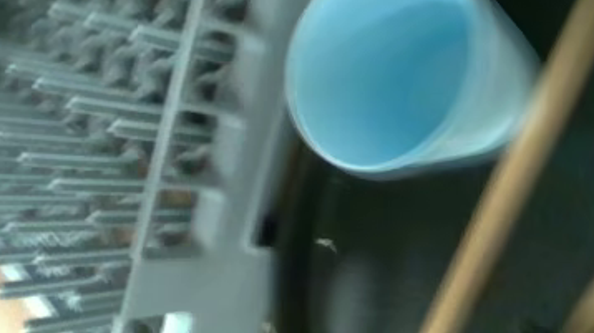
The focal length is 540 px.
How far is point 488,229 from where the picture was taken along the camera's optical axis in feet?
0.812

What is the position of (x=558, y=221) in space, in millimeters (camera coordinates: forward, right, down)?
(232, 106, 22)

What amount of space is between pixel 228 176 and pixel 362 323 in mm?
104

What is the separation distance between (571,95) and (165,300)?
0.208 metres

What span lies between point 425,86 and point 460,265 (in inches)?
3.27

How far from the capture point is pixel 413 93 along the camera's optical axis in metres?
0.253

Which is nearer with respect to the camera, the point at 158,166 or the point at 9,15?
the point at 158,166

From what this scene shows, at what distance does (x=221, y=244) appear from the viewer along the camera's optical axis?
28.6 centimetres

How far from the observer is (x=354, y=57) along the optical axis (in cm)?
22.3

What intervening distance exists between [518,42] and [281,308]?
18.1 cm

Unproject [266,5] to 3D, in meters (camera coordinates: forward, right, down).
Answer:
(0.259, -0.015, -0.078)

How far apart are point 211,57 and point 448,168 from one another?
12.3 centimetres

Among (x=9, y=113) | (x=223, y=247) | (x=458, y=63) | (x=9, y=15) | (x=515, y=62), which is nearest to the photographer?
(x=515, y=62)

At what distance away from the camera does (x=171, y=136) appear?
0.245 metres

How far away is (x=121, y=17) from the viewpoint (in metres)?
0.430

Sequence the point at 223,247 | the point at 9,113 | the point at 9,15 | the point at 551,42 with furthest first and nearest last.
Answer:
the point at 9,15, the point at 9,113, the point at 223,247, the point at 551,42

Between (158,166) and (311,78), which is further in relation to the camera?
(158,166)

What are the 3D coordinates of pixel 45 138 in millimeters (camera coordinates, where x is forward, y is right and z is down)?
(421, -206, -23)

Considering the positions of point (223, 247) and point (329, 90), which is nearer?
point (329, 90)

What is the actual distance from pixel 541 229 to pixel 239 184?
0.459ft

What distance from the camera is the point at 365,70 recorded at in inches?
9.05

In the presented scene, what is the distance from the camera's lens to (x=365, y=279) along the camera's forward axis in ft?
0.943

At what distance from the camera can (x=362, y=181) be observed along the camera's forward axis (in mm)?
291
